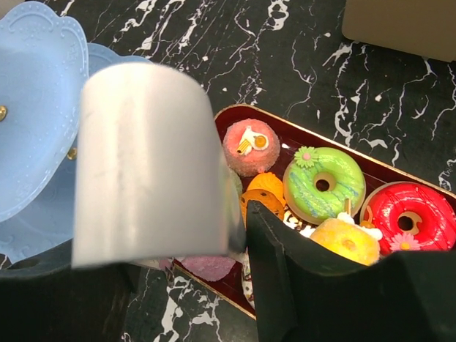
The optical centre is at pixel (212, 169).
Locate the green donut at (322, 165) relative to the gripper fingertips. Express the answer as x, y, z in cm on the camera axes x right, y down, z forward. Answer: [10.2, -2.1, 12.3]
